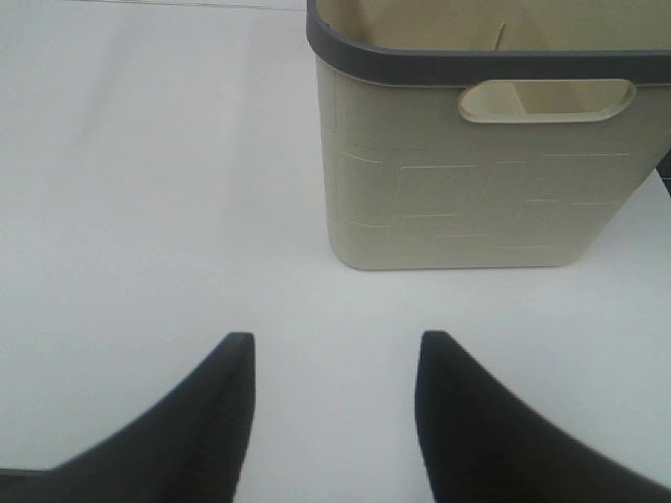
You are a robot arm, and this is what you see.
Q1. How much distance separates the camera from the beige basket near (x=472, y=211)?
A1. Roughly 32.8 cm.

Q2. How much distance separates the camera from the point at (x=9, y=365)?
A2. Roughly 35.9 cm.

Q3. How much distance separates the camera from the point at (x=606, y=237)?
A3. Roughly 44.3 cm.

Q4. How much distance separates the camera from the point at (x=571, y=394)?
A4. Roughly 35.7 cm.

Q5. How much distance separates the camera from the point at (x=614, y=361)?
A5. Roughly 37.3 cm.

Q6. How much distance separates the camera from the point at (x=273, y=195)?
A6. Roughly 46.1 cm.

